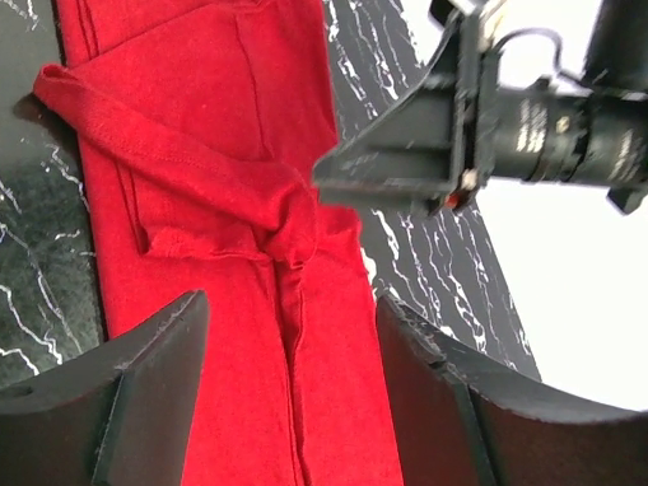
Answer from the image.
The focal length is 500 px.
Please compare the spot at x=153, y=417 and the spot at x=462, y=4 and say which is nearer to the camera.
It's the spot at x=153, y=417.
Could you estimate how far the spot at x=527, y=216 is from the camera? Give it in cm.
Close to 66.3 cm.
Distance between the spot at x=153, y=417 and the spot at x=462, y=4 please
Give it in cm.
It comes to 30.1 cm.
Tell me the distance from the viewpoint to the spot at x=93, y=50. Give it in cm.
The depth is 28.6 cm.
